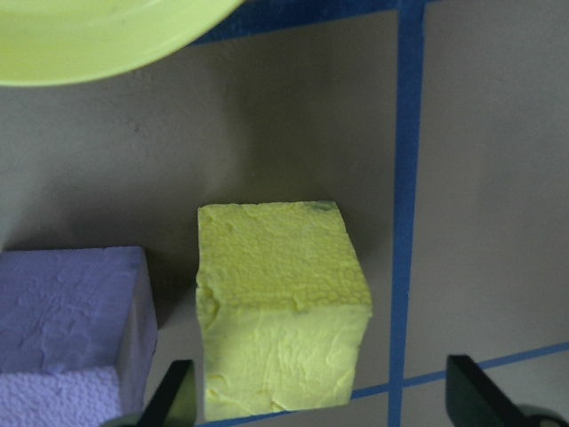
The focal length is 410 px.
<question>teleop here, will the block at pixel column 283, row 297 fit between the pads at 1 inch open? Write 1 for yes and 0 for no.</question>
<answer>0</answer>
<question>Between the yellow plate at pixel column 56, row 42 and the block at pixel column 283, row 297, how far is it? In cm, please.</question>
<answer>10.5 centimeters</answer>
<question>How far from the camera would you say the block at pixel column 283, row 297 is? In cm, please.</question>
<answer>13.5 centimeters</answer>
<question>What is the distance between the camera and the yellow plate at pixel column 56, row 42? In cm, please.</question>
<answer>12.3 centimeters</answer>
